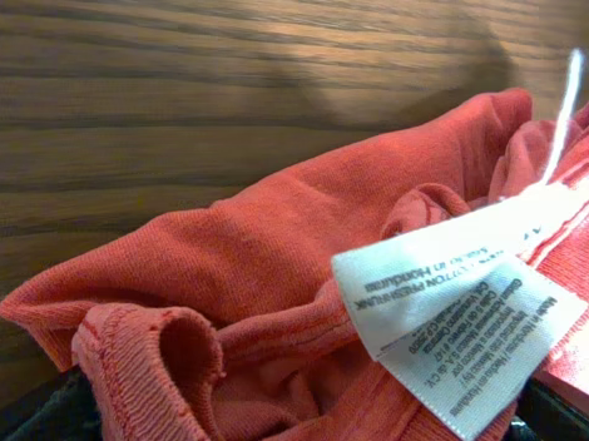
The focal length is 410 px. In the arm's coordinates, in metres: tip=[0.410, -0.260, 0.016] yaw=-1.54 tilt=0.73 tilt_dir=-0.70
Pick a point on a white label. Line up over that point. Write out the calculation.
White label: at (503, 350)
Where the gripper would land: (281, 362)
Gap right in the image ≈ 0.024 m
Gap up in the image ≈ 0.008 m
Image right, in the arm's axes = (cos(yaw), sin(yaw)) = (cos(-1.54), sin(-1.54)) = (0.031, -1.000)
Image up, in the arm's axes = (-sin(yaw), cos(yaw)) = (1.000, 0.031)
Move = gap right * image right + gap up * image up = 0.024 * (0.031, -1.000) + 0.008 * (1.000, 0.031) = (0.009, -0.024) m
New position = tip + move = (0.410, -0.260) + (0.009, -0.024) = (0.419, -0.284) m
Distance to move = sqrt(0.009^2 + (-0.024)^2) = 0.026 m
Lined up already (within 0.02 m)? 0.026 >= 0.02, so no
